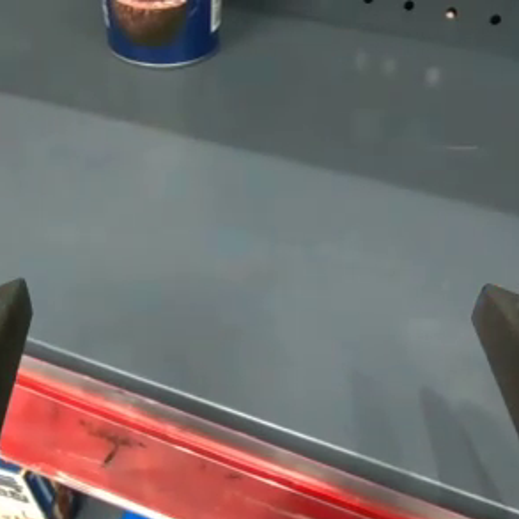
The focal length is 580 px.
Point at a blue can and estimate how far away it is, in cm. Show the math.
Pixel: (160, 29)
Edge pixels: (108, 33), (216, 33)
Span in the image = 216 − 108 = 108 px
Actual span ≈ 5.5 cm
Depth = focal length × actual span ÷ span in the image = 580 × 5.5 ÷ 108 = 29.5 cm
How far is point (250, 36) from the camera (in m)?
0.313
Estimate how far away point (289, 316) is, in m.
0.196
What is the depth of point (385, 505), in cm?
15.7
